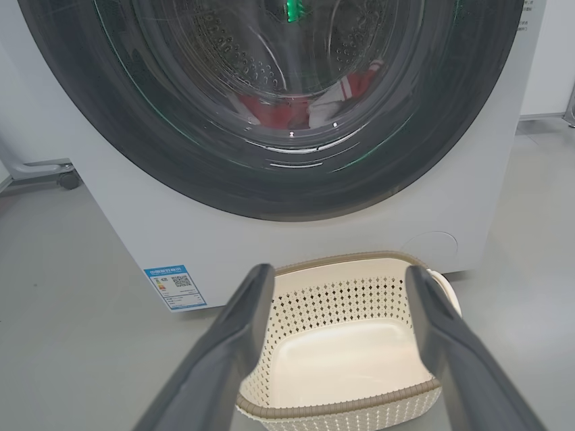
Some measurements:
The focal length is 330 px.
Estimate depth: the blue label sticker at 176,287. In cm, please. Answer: 58.8cm
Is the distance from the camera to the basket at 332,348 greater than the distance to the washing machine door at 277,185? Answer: Yes
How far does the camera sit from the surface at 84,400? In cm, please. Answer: 54.2cm
